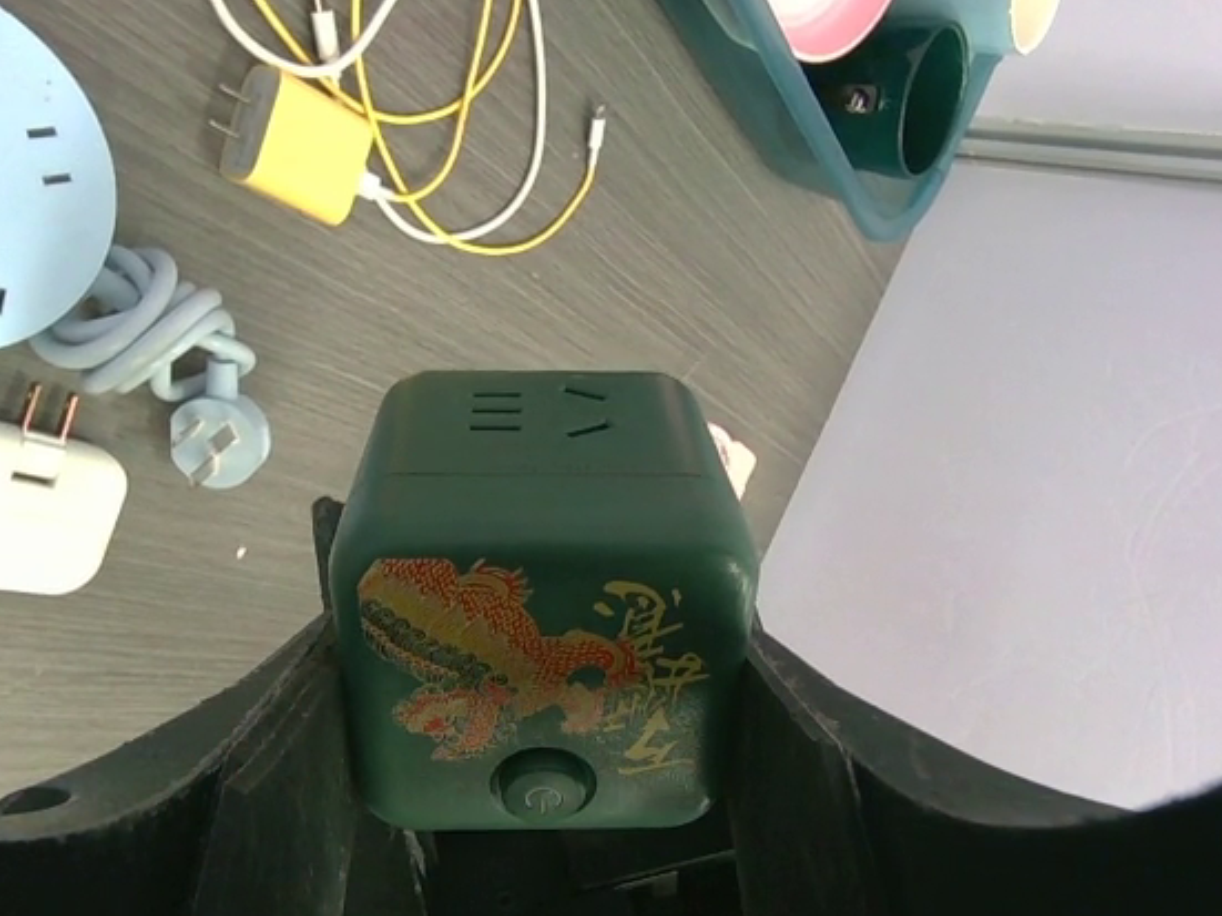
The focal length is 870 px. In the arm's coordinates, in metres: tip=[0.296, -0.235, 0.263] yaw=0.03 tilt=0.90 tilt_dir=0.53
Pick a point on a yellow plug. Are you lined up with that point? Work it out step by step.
Yellow plug: at (296, 149)
Spot straight below the gripper: (12, 357)
Error right in the picture ≈ 0.101 m
Error up in the picture ≈ 0.061 m
Picture right, in the arm's axes = (cos(yaw), sin(yaw)) = (cos(0.03), sin(0.03)) = (1.000, 0.030)
Picture up, in the arm's axes = (-sin(yaw), cos(yaw)) = (-0.030, 1.000)
Move = error right * picture right + error up * picture up = 0.101 * (1.000, 0.030) + 0.061 * (-0.030, 1.000) = (0.099, 0.064) m
Goal = tip + move = (0.296, -0.235) + (0.099, 0.064) = (0.395, -0.171) m
Length of the move = sqrt(0.099^2 + 0.064^2) = 0.118 m
Lined up (within 0.02 m)? 0.118 >= 0.02, so no
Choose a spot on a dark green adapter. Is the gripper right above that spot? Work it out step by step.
Dark green adapter: at (546, 562)
Spot straight below the gripper: (12, 357)
Error right in the picture ≈ -0.020 m (as if seen from straight overhead; perspective puts the point's pixel right of the landing spot)
Error up in the picture ≈ 0.033 m (as if seen from straight overhead; perspective puts the point's pixel below the landing spot)
Picture right, in the arm's axes = (cos(yaw), sin(yaw)) = (cos(0.03), sin(0.03)) = (1.000, 0.030)
Picture up, in the arm's axes = (-sin(yaw), cos(yaw)) = (-0.030, 1.000)
Move = error right * picture right + error up * picture up = -0.020 * (1.000, 0.030) + 0.033 * (-0.030, 1.000) = (-0.021, 0.032) m
Goal = tip + move = (0.296, -0.235) + (-0.021, 0.032) = (0.275, -0.203) m
Length of the move = sqrt((-0.021)^2 + 0.032^2) = 0.038 m
Lined up (within 0.02 m)? 0.038 >= 0.02, so no
